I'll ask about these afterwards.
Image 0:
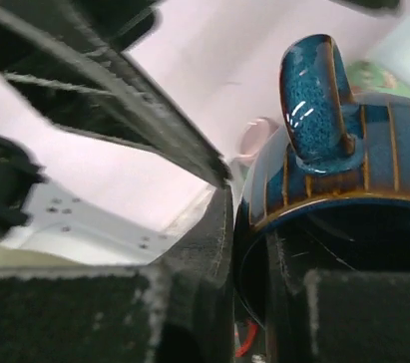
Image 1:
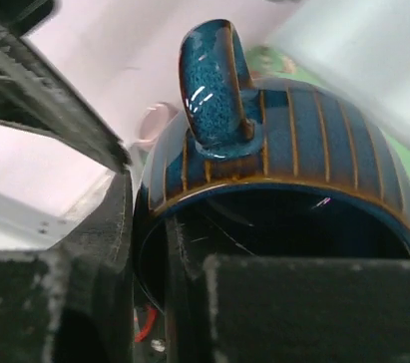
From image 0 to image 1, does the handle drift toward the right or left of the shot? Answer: left
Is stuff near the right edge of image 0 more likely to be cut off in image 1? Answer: no
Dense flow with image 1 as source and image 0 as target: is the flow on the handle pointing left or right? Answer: right
